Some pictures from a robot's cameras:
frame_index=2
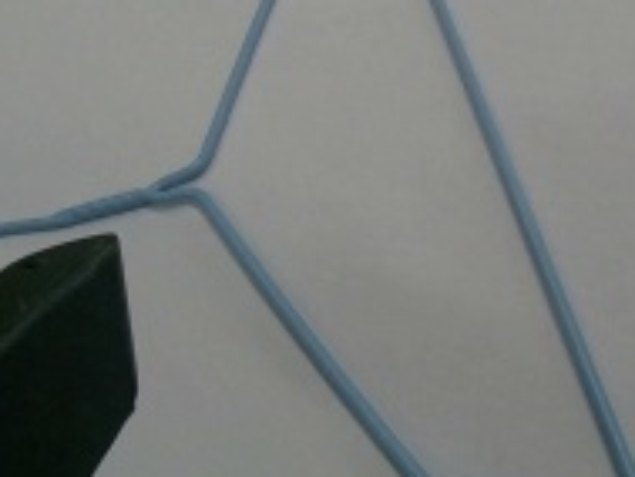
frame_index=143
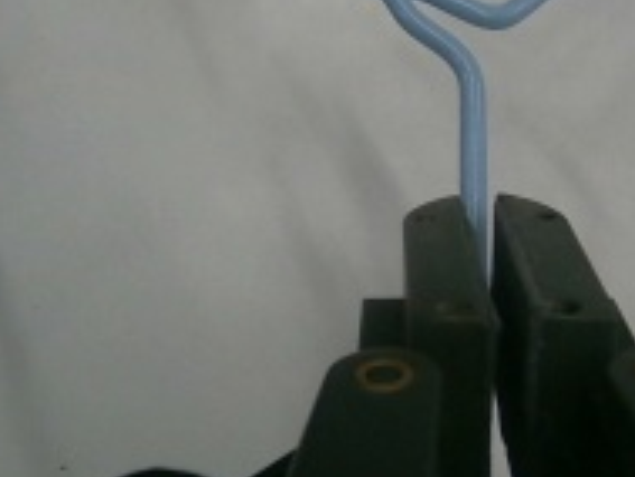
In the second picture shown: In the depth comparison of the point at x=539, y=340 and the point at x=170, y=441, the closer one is the point at x=539, y=340.
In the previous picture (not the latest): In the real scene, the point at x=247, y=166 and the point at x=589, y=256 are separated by 0.12 m, point to point.
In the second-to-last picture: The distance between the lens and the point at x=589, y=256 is 0.21 m.
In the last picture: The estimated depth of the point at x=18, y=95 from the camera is 0.18 m.
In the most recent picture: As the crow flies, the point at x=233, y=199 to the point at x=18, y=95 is 0.06 m.
